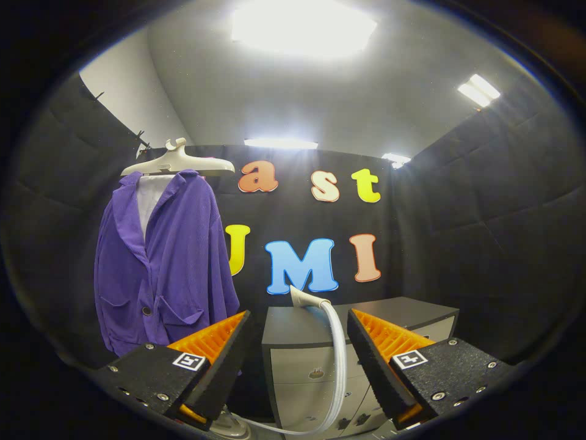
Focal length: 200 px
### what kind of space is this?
It's an indoor space with dark walls, a white ceiling and bright overhead lights.

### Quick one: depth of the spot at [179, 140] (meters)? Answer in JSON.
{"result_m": 0.495}

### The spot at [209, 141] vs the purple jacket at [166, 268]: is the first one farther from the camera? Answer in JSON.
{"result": true}

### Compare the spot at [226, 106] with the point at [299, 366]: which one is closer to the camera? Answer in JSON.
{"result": "point at [299, 366]"}

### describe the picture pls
A fisheye gripper view of a purple jacket on a white hanger, colourful letters on a dark wall, and a white hose with a nozzle in front of grey-topped cabinets.

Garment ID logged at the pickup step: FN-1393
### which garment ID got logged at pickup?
The garment ID logged at pickup was FN-1393.

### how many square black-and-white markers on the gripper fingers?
two markers

